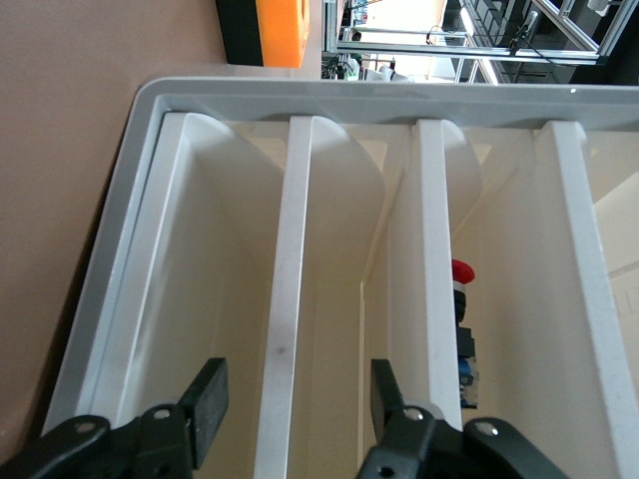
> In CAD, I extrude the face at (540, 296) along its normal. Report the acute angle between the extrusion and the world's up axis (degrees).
6°
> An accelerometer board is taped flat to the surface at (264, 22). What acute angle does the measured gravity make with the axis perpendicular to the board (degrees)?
86°
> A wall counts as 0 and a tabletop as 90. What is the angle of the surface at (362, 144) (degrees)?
9°
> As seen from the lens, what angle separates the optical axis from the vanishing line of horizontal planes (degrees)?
4°
